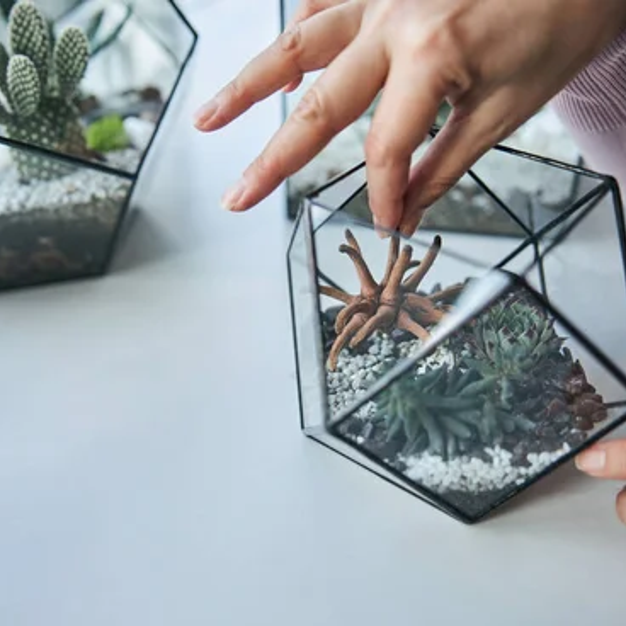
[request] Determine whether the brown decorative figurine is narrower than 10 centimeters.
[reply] yes
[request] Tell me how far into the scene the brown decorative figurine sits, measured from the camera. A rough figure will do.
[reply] approximately 42 centimeters
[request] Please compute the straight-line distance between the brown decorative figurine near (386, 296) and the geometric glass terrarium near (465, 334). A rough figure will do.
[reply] approximately 5 centimeters
